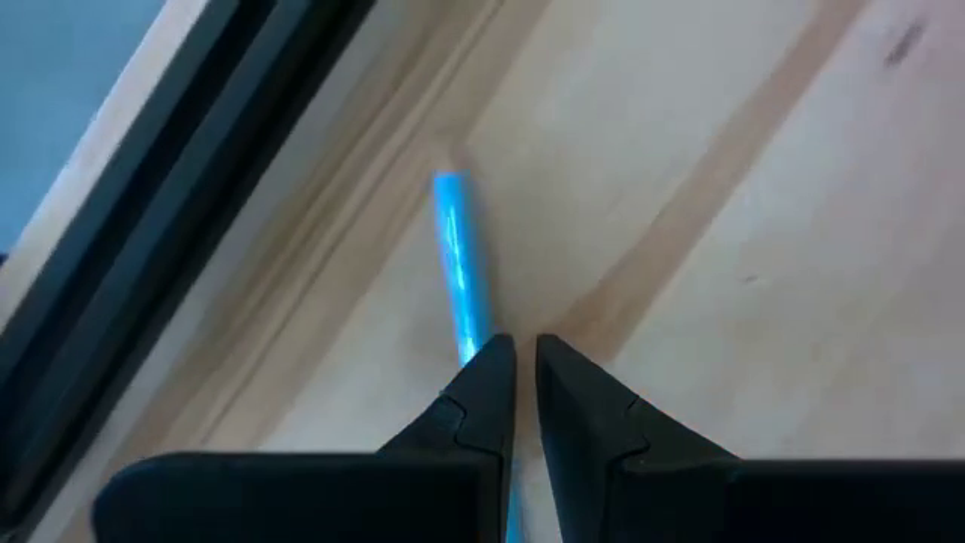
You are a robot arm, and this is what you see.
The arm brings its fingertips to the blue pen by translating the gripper 0.015 meters to the left, 0.020 meters up and 0.007 meters forward.
